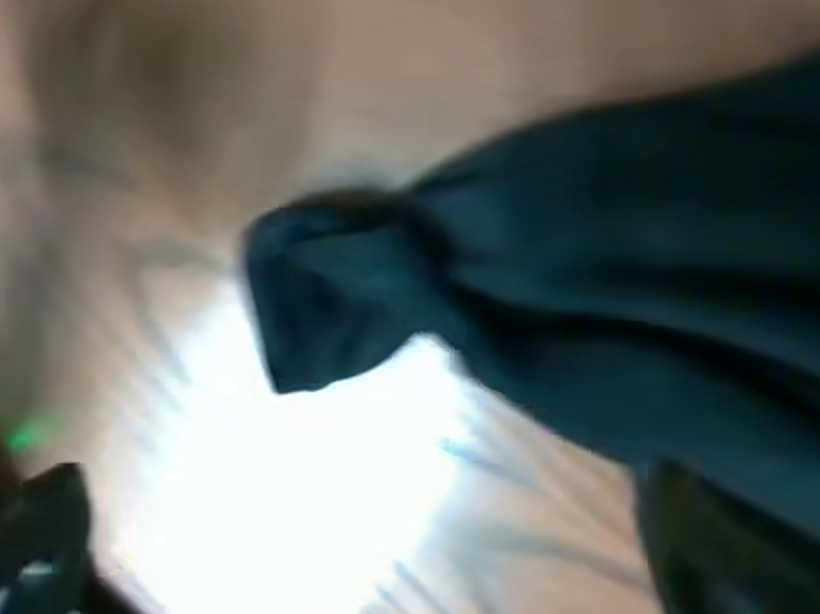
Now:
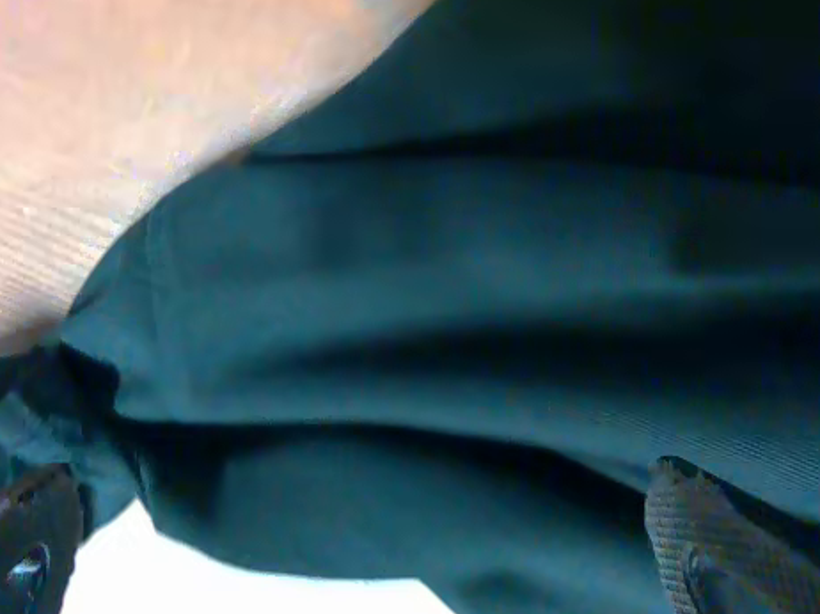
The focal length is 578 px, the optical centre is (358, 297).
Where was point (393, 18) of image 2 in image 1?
[796, 42]
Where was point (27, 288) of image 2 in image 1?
[366, 162]
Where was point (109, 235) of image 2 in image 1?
[470, 139]
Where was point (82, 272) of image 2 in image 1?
[426, 160]
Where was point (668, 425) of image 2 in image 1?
out of view
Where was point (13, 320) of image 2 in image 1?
[339, 183]
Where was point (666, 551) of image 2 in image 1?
on the gripper
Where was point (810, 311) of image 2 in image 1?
out of view
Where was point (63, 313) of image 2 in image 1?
[394, 188]
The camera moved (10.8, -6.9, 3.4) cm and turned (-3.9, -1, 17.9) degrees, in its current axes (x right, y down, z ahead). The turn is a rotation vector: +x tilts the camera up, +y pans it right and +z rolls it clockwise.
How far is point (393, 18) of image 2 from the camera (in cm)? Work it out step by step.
Match in image 1: (796, 42)
Lens distortion: small
Corrected for the turn = (796, 42) rotated by (3.9, 1, -17.9) degrees = (719, -142)
Shift in x = 719 − 393 = 326 px
Pixels from centre = 719 − 358 = 361 px
Depth = (focal length × move right − pixels from centre × move ahead) / shift = (578 × 10.8 − 361 × 3.4) / 326 = (6242.4 − 1227.4) / 326 = 5015 / 326 = 15.4 cm
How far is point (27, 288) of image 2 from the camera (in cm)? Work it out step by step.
Match in image 1: (366, 162)
Lens distortion: small
Corrected for the turn = (366, 162) rotated by (3.9, 1, -17.9) degrees = (327, 123)
Shift in x = 327 − 27 = 300 px
Pixels from centre = 327 − 358 = -31 px
Depth = (focal length × move right − pixels from centre × move ahead) / shift = (578 × 10.8 − (-31) × 3.4) / 300 = (6242.4 − (-105.4)) / 300 = 6347.8 / 300 = 21.2 cm
